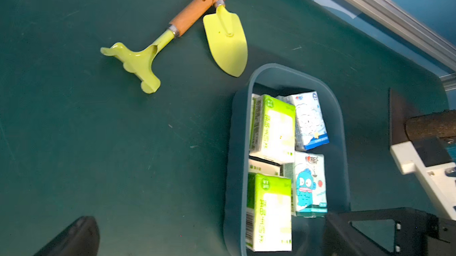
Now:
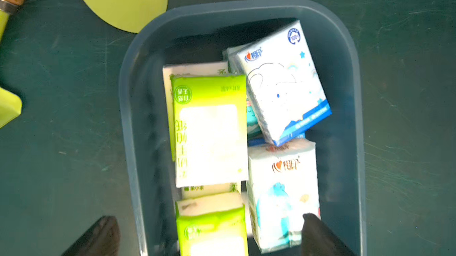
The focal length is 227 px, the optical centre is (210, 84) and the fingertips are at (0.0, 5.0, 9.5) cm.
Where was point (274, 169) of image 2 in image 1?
[306, 160]
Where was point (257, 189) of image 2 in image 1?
[297, 169]
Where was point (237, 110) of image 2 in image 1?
[292, 121]
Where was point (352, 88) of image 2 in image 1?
[340, 131]
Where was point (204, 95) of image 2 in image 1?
[279, 107]
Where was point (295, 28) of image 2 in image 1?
[315, 93]
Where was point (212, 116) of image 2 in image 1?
[280, 119]
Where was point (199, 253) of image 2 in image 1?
[268, 199]
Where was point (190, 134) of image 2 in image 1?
[271, 124]
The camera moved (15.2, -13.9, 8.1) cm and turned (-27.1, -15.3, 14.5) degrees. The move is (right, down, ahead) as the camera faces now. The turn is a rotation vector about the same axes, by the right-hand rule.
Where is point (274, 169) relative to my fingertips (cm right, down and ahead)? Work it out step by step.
In image 1: (306, 160)
Lens distortion: small
Without the rotation = (306, 160) rotated by (27.1, 15.3, -14.5) degrees = (391, 14)
Shift in y = 14 - 169 = -155 px
Pixels from centre = 14 - 84 = -70 px
Depth = (focal length * move down - pixels from centre * move ahead) / shift = (227 * (-13.9) - (-70) * 8.1) / (-155) = (-3155.3 - (-567)) / (-155) = -2588.3 / (-155) = 16.7 cm
Right of the camera ≈ 4.7 cm
Down from the camera ≈ 5.8 cm
From the fingertips = (right, down, depth) - fingertips = (4.7, 5.8, 16.7) - (0.0, 5.0, 9.5) = (4.7, 0.8, 7.2) cm
Between the fingers? no
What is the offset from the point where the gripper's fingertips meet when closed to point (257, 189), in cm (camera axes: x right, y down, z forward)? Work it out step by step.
In image 1: (297, 169)
Lens distortion: small
Without the rotation = (297, 169) rotated by (27.1, 15.3, -14.5) degrees = (379, 27)
Shift in y = 27 - 189 = -162 px
Pixels from centre = 27 - 84 = -57 px
Depth = (focal length * move down - pixels from centre * move ahead) / shift = (227 * (-13.9) - (-57) * 8.1) / (-162) = (-3155.3 - (-461.7)) / (-162) = -2693.6 / (-162) = 16.6 cm
Right of the camera ≈ 3.4 cm
Down from the camera ≈ 7.2 cm
From the fingertips = (right, down, depth) - fingertips = (3.4, 7.2, 16.6) - (0.0, 5.0, 9.5) = (3.4, 2.2, 7.1) cm
Between the fingers? no
